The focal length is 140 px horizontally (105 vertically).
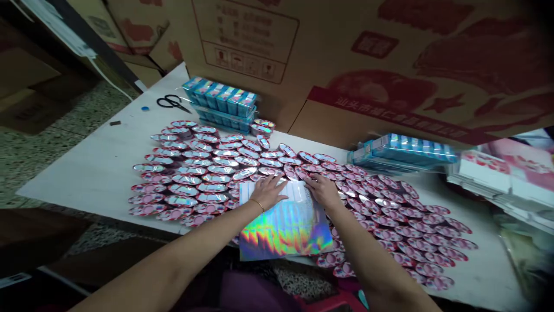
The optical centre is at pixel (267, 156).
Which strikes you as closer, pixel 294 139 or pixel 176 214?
pixel 176 214

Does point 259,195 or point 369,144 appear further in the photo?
point 369,144

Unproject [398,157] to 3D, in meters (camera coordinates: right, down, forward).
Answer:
(0.435, 0.004, 0.453)

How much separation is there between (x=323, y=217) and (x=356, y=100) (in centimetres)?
46.7

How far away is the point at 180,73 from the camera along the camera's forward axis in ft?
2.360

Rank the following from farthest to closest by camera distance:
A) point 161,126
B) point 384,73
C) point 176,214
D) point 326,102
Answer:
point 161,126, point 326,102, point 176,214, point 384,73

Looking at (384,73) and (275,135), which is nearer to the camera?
(384,73)

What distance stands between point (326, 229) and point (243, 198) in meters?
0.270

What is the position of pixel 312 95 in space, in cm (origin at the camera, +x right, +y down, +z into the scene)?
(13.4, -24.6, 41.2)

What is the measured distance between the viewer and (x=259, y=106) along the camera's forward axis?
510 mm

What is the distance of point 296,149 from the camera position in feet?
1.994

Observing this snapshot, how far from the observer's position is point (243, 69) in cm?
39.1

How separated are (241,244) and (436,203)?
91.7 centimetres

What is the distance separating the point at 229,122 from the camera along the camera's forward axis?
0.530 meters

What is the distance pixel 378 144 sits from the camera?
1.525 feet

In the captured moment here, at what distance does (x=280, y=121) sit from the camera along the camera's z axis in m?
0.556

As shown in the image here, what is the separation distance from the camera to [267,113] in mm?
534

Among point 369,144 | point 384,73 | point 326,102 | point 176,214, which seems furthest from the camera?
point 369,144

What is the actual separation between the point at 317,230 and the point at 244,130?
1.657ft

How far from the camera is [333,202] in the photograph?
0.356 meters

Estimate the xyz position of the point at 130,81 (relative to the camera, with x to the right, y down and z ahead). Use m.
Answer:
(-0.575, -0.421, 0.572)

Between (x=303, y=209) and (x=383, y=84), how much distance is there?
0.487 metres

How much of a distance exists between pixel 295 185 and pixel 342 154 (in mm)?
330
